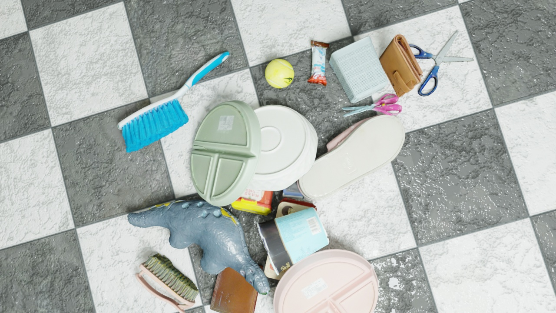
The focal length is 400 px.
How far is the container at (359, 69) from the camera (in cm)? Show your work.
Edge pixels: (347, 45), (371, 95)
Actual size across the view ≈ 12.2 cm
Apparent size = √((371 − 347)² + (95 − 45)²) = 55 px
Distance = focal length × actual size ÷ apparent size = 400 × 12.2 ÷ 55 = 88.7 cm
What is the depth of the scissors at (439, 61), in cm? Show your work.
Edge pixels: (457, 30), (419, 95)
Actual size across the view ≈ 16.9 cm
Apparent size = √((457 − 419)² + (95 − 30)²) = 75 px
Distance = focal length × actual size ÷ apparent size = 400 × 16.9 ÷ 75 = 90.1 cm
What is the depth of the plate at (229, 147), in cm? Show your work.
Edge pixels: (239, 101), (213, 205)
Actual size across the view ≈ 22.7 cm
Apparent size = √((239 − 213)² + (205 − 101)²) = 107 px
Distance = focal length × actual size ÷ apparent size = 400 × 22.7 ÷ 107 = 84.9 cm
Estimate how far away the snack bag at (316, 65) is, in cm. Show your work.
Edge pixels: (320, 41), (317, 83)
Actual size across the view ≈ 9.6 cm
Apparent size = √((320 − 317)² + (83 − 41)²) = 42 px
Distance = focal length × actual size ÷ apparent size = 400 × 9.6 ÷ 42 = 91.4 cm
